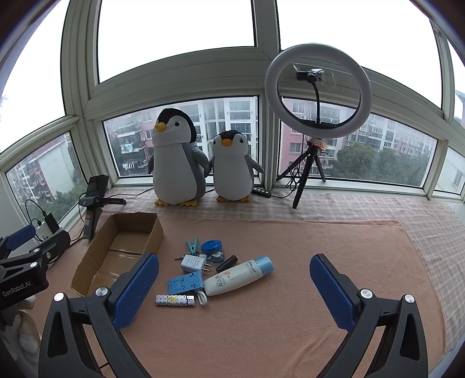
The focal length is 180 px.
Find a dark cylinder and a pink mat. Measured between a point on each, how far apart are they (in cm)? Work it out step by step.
Dark cylinder: pixel (226, 263), depth ≈ 35.9 cm
Pink mat: pixel (291, 320), depth ≈ 25.8 cm
Difference across the image ≈ 14.4 cm
Depth difference = 35.9 - 25.8 = 10.1 cm
Straight-line distance = √(difference across the image² + depth difference²) = √(14.4² + 10.1²) = 17.6 cm
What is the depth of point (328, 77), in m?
0.340
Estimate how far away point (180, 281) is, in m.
0.324
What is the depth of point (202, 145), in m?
0.590
